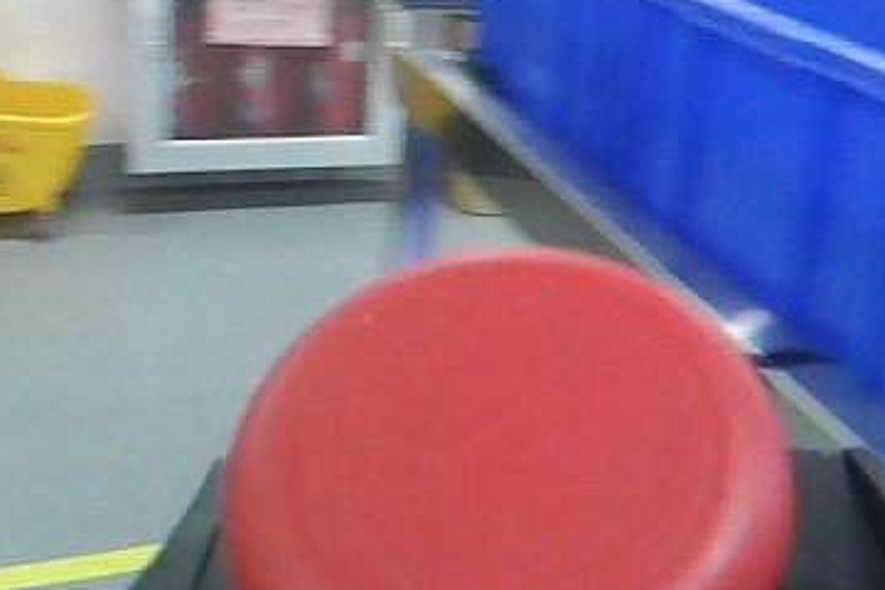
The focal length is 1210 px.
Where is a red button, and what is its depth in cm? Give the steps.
Pixel: (510, 502)
Endpoints: (231, 560), (785, 456)
Size in the image = √((785 - 231)² + (560 - 456)²) = 564 px
True size ≈ 3.9 cm
Depth = focal length · true size / size in the image = 1210 · 3.9 / 564 = 8.4 cm
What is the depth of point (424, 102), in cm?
117.7
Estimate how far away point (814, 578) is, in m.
0.093
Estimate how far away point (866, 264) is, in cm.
60.2
